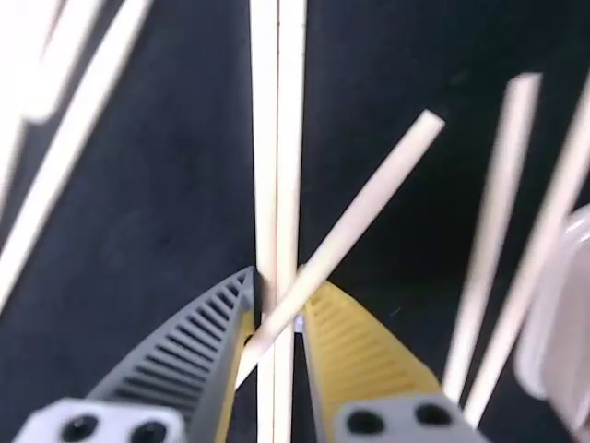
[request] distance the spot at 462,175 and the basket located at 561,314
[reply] 2.1 inches
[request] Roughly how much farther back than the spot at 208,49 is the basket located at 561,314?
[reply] 1.0 inches
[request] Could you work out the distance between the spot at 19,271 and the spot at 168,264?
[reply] 1.7 inches
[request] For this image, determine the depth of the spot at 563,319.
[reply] 4.8 inches
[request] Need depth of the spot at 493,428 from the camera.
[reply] 5.9 inches
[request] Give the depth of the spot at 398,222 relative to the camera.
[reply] 4.6 inches
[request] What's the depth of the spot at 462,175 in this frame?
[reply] 4.3 inches
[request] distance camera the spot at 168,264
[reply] 4.8 inches
